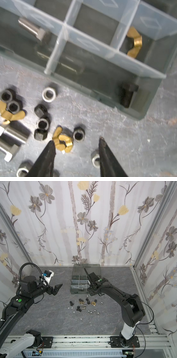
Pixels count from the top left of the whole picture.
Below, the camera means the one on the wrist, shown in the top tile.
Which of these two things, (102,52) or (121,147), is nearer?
(102,52)

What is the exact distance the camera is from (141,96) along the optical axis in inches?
7.37

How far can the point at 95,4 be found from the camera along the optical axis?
17.5 cm

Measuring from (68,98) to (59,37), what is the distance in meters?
0.101

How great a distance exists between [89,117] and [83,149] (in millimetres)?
59

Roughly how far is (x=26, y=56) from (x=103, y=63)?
136 mm

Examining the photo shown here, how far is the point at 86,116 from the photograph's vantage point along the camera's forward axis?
0.670 ft

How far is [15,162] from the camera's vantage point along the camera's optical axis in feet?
0.619

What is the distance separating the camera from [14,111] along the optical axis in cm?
17.1

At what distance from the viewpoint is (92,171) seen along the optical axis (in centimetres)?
21.5

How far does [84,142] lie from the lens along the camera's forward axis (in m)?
0.208

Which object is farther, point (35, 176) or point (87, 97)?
point (87, 97)

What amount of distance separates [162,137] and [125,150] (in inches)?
2.91

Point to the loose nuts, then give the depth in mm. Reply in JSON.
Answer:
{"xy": [48, 94], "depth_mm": 188}

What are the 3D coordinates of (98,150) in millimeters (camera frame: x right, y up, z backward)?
(17, -111, -214)

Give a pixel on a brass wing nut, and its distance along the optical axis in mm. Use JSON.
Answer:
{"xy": [68, 142], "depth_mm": 189}

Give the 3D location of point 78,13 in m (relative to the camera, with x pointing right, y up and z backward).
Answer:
(-0.018, 0.119, -0.182)

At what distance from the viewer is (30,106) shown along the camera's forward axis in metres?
0.185

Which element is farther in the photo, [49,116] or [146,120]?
[146,120]
